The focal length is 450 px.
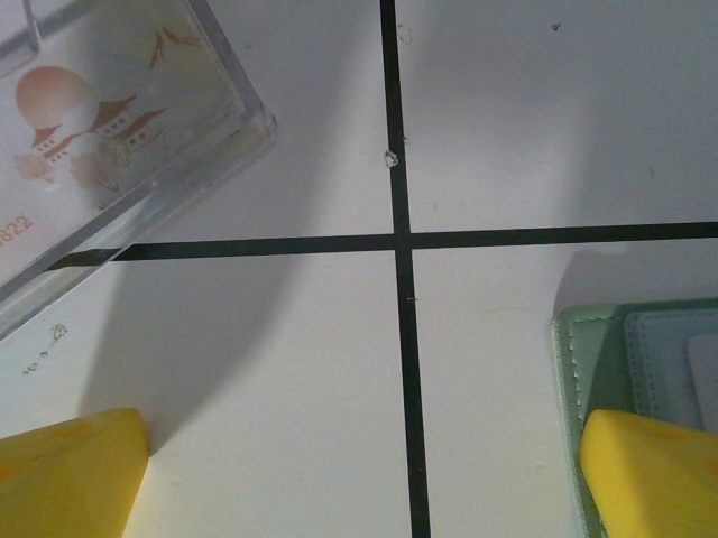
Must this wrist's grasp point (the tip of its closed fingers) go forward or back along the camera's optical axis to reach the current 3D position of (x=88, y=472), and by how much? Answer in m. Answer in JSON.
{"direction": "back", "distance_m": 0.018}

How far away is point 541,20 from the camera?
116 millimetres

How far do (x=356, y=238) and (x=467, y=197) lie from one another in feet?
0.094

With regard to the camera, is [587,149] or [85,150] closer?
[85,150]

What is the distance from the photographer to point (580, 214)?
0.106 m

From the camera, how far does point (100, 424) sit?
0.082 m

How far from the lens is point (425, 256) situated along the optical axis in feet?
0.342

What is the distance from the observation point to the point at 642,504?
7.7 cm

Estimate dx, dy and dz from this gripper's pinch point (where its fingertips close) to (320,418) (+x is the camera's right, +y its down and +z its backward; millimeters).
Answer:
(-9, -2, -3)

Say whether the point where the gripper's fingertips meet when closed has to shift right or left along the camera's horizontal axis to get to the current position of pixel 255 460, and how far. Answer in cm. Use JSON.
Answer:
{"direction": "left", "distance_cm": 2.3}

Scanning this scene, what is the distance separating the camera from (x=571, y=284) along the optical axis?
0.103 m

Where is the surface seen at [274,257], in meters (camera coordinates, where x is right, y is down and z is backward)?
(-0.019, -0.003, -0.104)

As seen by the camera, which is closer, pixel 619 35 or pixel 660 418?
pixel 660 418

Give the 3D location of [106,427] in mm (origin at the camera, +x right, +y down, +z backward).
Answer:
(-46, 29, -81)

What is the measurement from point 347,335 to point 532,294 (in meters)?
0.044

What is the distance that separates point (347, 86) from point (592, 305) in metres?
0.080

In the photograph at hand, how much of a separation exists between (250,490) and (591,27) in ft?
0.465

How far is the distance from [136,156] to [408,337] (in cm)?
7.1

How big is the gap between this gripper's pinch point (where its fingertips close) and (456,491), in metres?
0.024

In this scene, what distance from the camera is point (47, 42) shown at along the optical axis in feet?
0.252

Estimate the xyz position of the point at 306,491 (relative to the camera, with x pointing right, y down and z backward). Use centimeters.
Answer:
(-1.1, 4.7, -9.4)

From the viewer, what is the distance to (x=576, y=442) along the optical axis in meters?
0.096

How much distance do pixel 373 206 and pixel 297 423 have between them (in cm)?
5.2

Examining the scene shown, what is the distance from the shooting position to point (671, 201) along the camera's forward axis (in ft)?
0.351
